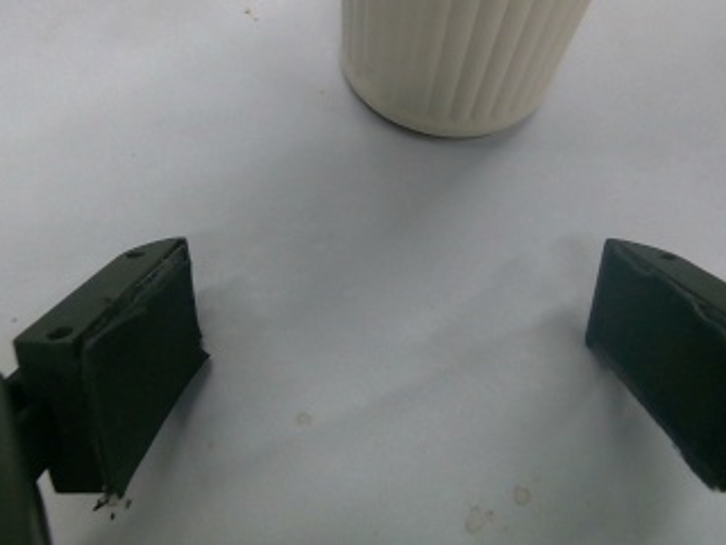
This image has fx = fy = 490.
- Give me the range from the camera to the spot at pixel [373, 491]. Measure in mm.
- Approximately 91 millimeters.
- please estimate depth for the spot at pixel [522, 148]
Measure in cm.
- 12.5 centimeters, roughly.
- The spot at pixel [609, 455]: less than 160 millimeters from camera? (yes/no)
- Yes
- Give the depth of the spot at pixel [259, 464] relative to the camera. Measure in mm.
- Its depth is about 93 millimeters.
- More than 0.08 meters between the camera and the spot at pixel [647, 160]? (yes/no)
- Yes
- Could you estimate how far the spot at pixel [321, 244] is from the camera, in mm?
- It's 112 millimeters away.
